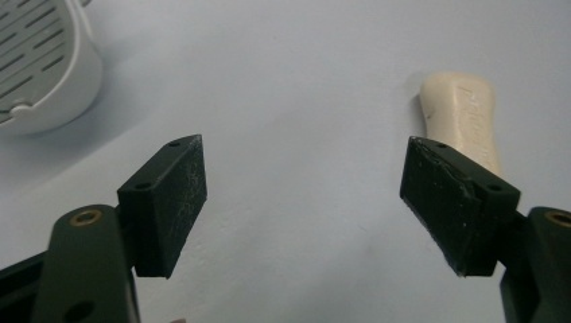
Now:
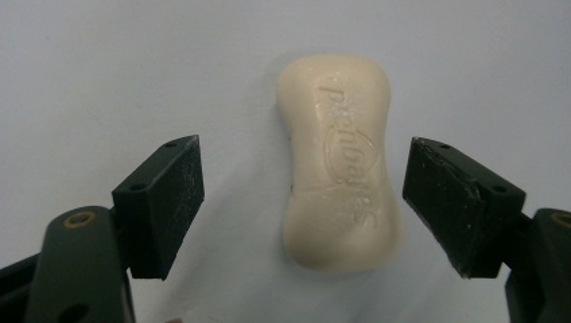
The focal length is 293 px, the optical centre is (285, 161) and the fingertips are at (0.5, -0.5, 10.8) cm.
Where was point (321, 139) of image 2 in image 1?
[458, 115]
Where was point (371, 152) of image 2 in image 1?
[487, 128]
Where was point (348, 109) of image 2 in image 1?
[475, 101]
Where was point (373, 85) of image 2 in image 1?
[489, 91]
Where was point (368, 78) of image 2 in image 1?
[486, 87]
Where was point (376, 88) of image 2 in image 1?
[490, 93]
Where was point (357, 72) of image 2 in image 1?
[479, 82]
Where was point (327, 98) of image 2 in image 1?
[462, 93]
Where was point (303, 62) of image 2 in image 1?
[444, 72]
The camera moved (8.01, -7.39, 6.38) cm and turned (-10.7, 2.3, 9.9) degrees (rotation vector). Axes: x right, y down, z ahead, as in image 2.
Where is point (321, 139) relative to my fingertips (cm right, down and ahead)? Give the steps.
Match in image 1: (458, 115)
Lens distortion: small
Corrected for the turn = (458, 115) rotated by (10.7, -2.3, -9.9) degrees = (436, 29)
Disparity in x = 436 − 321 = 115 px
Pixels from centre = 436 − 285 = 151 px
Depth = (focal length × move right − pixels from centre × move ahead) / disparity = (293 × 8.01 − 151 × 6.38) / 115 = (2346.93 − 963.38) / 115 = 1383.55 / 115 = 12.0 cm
Right of the camera = (x − centre x) × depth / focal length = (321 − 285) × 12.0 / 293 = 1.5 cm
Down from the camera = (y − centre y) × depth / focal length = (139 − 161) × 12.0 / 293 = -0.9 cm
From the fingertips = (right, down, depth) − fingertips = (1.5, -0.9, 12.0) − (0.5, -0.5, 10.8) = (1.0, -0.4, 1.2) cm
Is that point where the fingertips would close? maybe
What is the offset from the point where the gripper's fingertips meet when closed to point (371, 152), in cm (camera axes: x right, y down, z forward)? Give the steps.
Match in image 1: (487, 128)
Lens distortion: small
Corrected for the turn = (487, 128) rotated by (10.7, -2.3, -9.9) degrees = (466, 38)
Disparity in y = 38 − 152 = -114 px
Pixels from centre = 38 − 161 = -123 px
Depth = (focal length × move down − pixels from centre × move ahead) / disparity = (293 × (-7.39) − (-123) × 6.38) / (-114) = (-2165.27 − (-784.74)) / (-114) = -1380.53 / (-114) = 12.1 cm
Right of the camera = (x − centre x) × depth / focal length = (371 − 285) × 12.1 / 293 = 3.6 cm
Down from the camera = (y − centre y) × depth / focal length = (152 − 161) × 12.1 / 293 = -0.4 cm
From the fingertips = (right, down, depth) − fingertips = (3.6, -0.4, 12.1) − (0.5, -0.5, 10.8) = (3.1, 0.1, 1.3) cm
Is that point where the fingertips would close? maybe
